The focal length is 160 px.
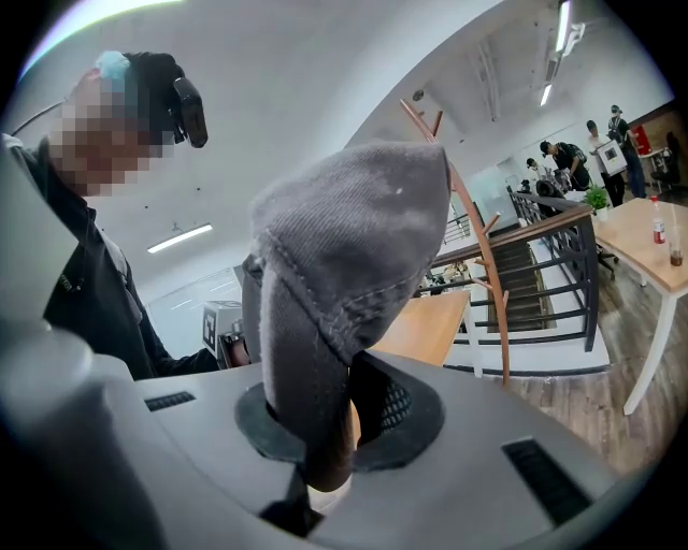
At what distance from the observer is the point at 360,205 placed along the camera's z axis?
64 millimetres

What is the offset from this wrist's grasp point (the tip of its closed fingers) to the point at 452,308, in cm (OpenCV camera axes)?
(61.9, 15.2, 71.2)

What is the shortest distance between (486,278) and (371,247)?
1232mm

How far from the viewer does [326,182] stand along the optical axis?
0.07 metres

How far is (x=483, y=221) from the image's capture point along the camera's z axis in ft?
13.77

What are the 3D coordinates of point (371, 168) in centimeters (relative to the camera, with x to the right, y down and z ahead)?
(1.2, -4.8, 6.6)

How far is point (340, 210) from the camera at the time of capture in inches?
2.43

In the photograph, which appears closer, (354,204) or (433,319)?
(354,204)

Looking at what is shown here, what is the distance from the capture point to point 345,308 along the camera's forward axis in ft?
0.23

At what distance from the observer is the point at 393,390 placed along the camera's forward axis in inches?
2.63

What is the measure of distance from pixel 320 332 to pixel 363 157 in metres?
0.08

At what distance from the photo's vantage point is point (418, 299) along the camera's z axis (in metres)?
1.14

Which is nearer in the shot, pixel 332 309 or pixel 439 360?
pixel 332 309

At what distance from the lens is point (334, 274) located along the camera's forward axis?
0.07 meters

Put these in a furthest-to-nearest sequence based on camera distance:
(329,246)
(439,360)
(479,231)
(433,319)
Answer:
(433,319), (439,360), (479,231), (329,246)

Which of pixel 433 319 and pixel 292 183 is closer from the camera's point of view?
pixel 292 183

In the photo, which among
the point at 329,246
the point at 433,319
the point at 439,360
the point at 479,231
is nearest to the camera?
the point at 329,246

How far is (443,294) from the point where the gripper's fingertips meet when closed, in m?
1.13

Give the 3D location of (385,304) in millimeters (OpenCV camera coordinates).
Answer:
(20, 16, 78)

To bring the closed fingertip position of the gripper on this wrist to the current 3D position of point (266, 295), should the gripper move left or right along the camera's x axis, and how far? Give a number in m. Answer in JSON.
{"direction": "left", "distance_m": 0.022}

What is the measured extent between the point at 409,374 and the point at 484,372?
1439mm

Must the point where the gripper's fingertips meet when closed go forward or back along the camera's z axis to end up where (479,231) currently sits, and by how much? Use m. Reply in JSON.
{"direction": "forward", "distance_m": 0.335}

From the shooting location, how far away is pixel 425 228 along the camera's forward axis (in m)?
0.07

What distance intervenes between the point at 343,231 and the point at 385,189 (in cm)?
2.9

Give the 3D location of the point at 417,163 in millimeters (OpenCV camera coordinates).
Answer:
(36, -54, 67)

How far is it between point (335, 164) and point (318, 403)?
0.371 feet

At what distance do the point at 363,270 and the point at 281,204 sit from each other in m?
0.04
